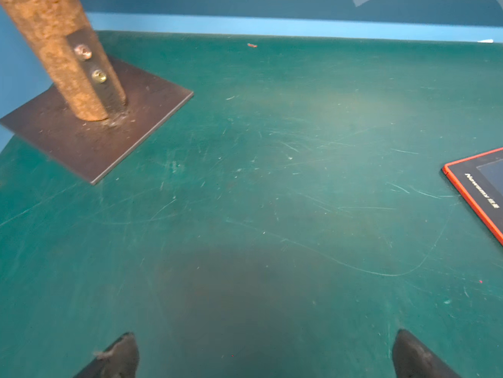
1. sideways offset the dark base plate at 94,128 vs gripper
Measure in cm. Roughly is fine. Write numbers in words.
seventeen centimetres to the left
